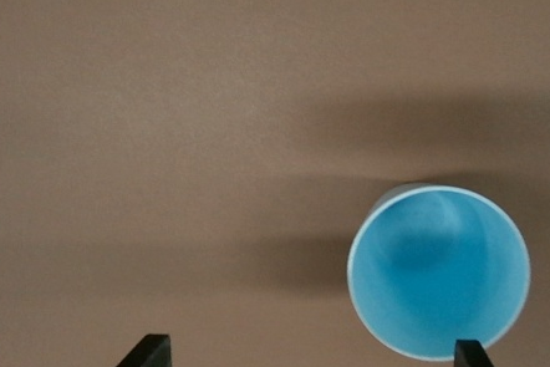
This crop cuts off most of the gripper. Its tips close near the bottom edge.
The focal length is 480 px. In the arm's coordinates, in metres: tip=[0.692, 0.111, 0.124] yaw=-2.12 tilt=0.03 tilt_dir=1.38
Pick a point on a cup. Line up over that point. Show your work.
Cup: pixel (439, 271)
Going straight down, the gripper lands at: (332, 262)
Error right in the image ≈ 0.062 m
Error up in the image ≈ -0.004 m
Image right, in the arm's axes = (cos(yaw), sin(yaw)) = (cos(-2.12), sin(-2.12)) = (-0.522, -0.853)
Image up, in the arm's axes = (-sin(yaw), cos(yaw)) = (0.853, -0.522)
Move = error right × image right + error up × image up = 0.062 × (-0.522, -0.853) + (-0.004) × (0.853, -0.522) = (-0.036, -0.051) m
Target = tip + move = (0.692, 0.111) + (-0.036, -0.051) = (0.656, 0.060) m
Length of the move = √((-0.036)² + (-0.051)²) = 0.062 m
Lined up already (within 0.02 m)? 0.062 ≥ 0.02, so no
